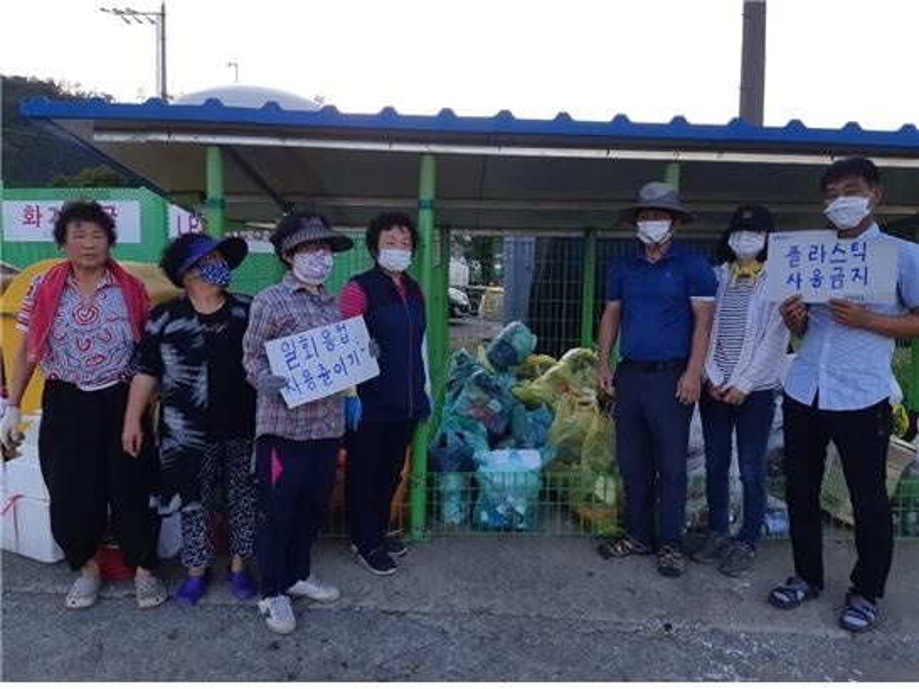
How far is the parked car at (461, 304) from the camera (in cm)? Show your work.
Edges: (457, 287), (457, 318)
True size: about 38.9 cm
Apparent size = 318 - 287 = 31 px
Focal length: about 680 px
Distance = focal length * true size / apparent size = 680 * 38.9 / 31 = 853.3 cm
